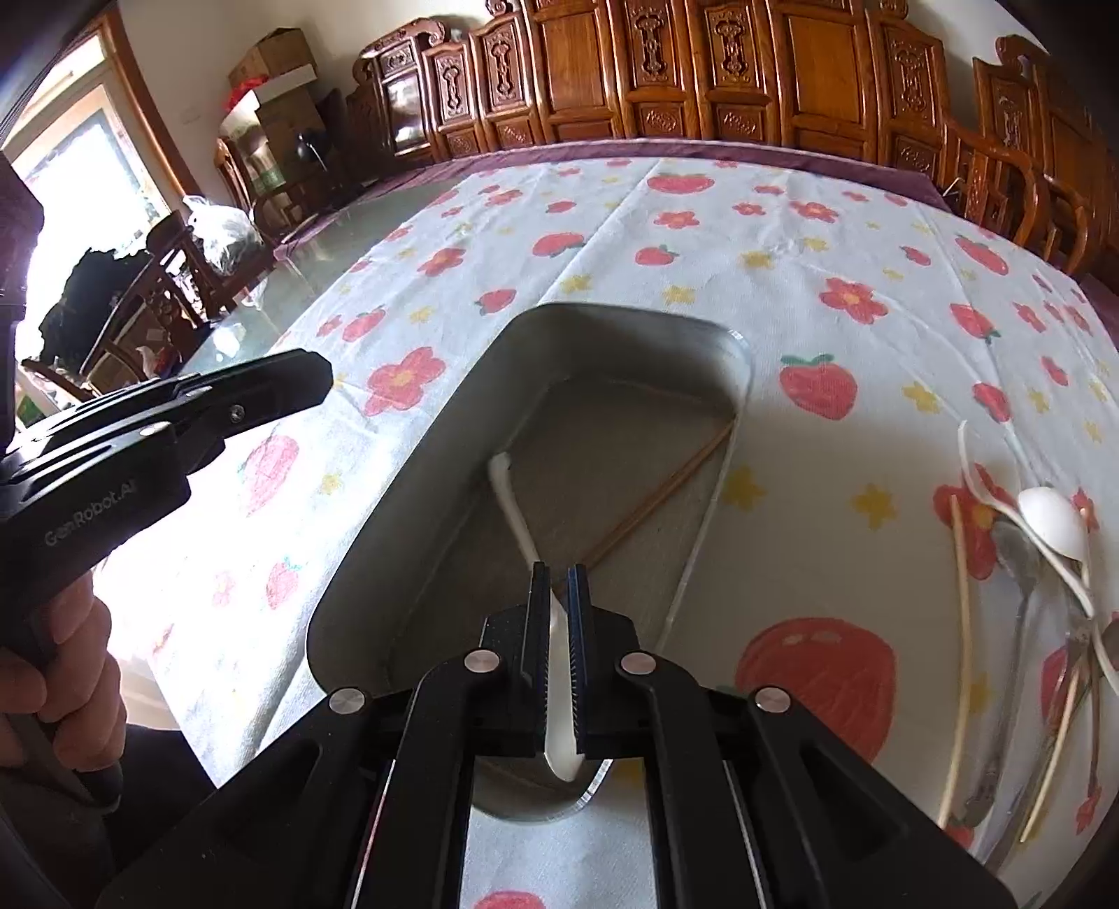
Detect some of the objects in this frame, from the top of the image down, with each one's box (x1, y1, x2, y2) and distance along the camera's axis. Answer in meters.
carved wooden chair: [250, 175, 322, 248], 1.161 m
gray metal tray: [307, 303, 750, 819], 0.235 m
wooden chopstick: [553, 421, 734, 594], 0.189 m

